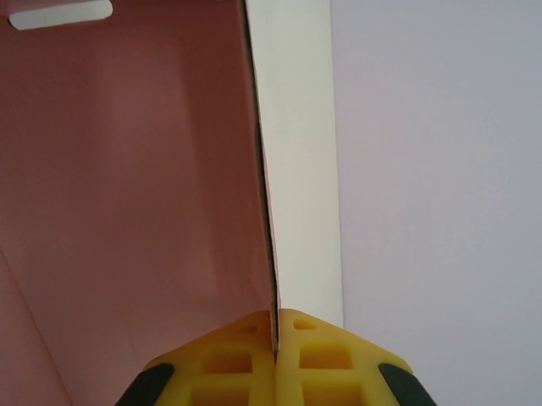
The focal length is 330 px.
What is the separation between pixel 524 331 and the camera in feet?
1.38

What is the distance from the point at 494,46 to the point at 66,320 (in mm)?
446

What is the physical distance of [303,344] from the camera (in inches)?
2.82

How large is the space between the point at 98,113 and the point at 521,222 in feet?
1.47

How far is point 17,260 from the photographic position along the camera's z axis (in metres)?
0.12

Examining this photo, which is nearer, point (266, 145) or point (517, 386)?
point (266, 145)

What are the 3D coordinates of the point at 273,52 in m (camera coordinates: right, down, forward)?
(0.000, -0.135, 0.295)

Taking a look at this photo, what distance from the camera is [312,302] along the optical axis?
412 millimetres

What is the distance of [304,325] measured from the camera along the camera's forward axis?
0.08m

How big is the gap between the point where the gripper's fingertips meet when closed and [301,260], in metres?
0.29

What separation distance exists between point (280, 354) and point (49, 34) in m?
0.14

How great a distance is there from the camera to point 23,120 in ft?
0.41

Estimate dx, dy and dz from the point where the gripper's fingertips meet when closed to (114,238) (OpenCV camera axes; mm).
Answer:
(-73, -19, 56)

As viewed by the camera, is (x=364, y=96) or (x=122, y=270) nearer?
(x=122, y=270)

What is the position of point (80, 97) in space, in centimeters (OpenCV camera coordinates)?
(-8.0, -4.3, 13.6)

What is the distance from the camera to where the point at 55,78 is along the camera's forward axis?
130 millimetres

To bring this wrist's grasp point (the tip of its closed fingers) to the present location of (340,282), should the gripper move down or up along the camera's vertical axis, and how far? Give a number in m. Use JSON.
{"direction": "down", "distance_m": 0.094}

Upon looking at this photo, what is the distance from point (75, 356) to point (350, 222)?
405 mm

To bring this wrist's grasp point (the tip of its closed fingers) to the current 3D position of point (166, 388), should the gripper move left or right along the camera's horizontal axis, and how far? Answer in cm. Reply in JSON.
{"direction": "left", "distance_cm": 1.9}

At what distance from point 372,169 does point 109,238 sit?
375 millimetres

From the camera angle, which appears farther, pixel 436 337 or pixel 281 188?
pixel 436 337

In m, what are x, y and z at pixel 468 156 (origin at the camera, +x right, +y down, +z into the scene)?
(0.235, -0.056, 0.394)

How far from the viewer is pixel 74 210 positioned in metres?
0.14

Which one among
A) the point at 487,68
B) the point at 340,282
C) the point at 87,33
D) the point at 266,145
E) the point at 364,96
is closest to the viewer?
the point at 87,33

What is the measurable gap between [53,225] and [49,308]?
0.112 ft

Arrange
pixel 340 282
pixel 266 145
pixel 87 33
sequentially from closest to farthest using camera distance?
pixel 87 33, pixel 266 145, pixel 340 282

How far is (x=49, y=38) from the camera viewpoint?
0.418 feet
